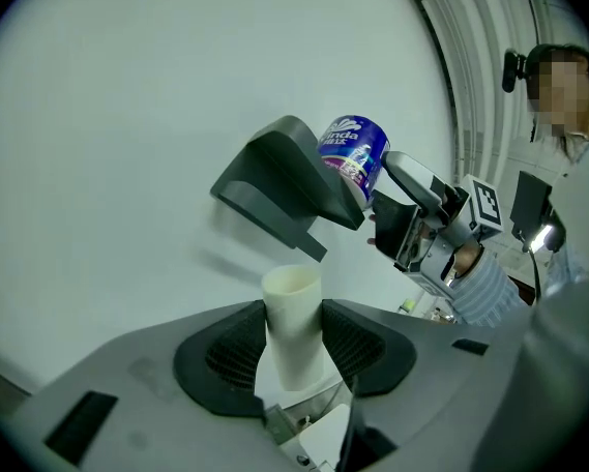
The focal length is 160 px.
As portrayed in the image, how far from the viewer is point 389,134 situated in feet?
1.050

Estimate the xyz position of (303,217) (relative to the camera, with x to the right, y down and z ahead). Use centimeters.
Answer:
(1.6, -3.1, 26.3)

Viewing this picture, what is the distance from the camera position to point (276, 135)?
117mm

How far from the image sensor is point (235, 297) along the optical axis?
9.74 inches

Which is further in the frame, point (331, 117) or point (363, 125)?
point (331, 117)

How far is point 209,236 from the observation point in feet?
0.624

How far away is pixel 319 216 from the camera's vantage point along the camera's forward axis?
11.21 inches

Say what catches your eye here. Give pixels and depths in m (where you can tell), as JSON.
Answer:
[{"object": "wall", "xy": [308, 64]}, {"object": "old core", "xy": [294, 322], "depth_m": 0.087}]

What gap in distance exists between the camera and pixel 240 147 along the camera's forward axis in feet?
0.553

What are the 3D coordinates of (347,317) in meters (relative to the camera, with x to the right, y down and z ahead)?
(0.026, 0.041, 0.072)

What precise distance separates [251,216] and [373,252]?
1.341 feet

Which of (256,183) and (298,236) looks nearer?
(298,236)

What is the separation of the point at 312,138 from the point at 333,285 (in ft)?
1.198

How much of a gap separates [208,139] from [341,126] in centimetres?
16.3

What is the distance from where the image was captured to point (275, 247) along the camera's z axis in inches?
10.08

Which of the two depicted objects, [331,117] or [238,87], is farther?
[331,117]

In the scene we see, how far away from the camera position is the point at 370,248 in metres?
0.445

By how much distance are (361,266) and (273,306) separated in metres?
0.428
